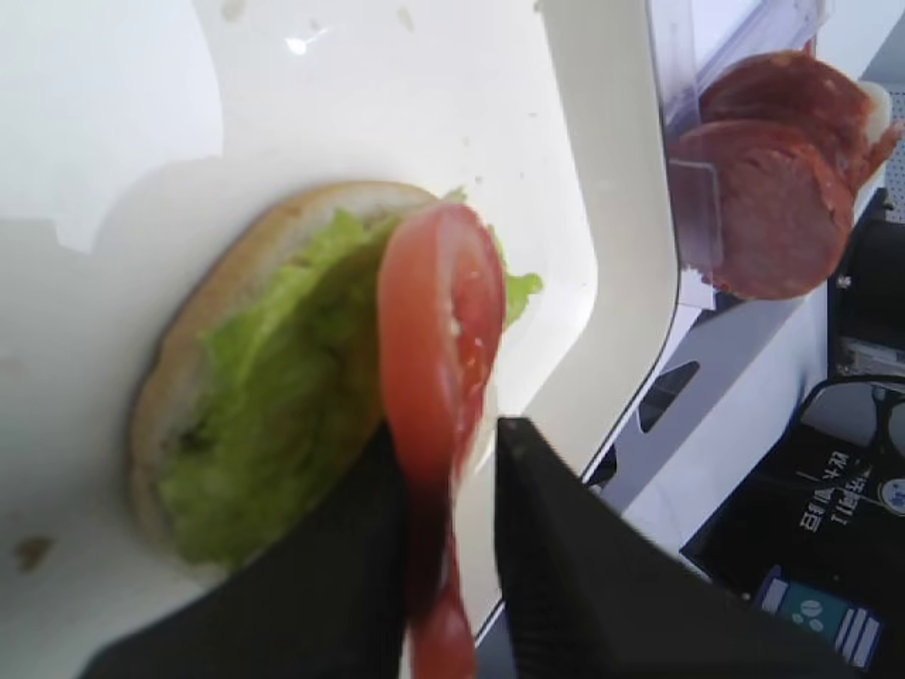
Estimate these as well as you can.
in-hand camera vertical offset from the gripper axis to the tomato slice @ column 439, row 341: up 0.03 m
the tomato slice @ column 439, row 341 depth (from camera): 0.09 m
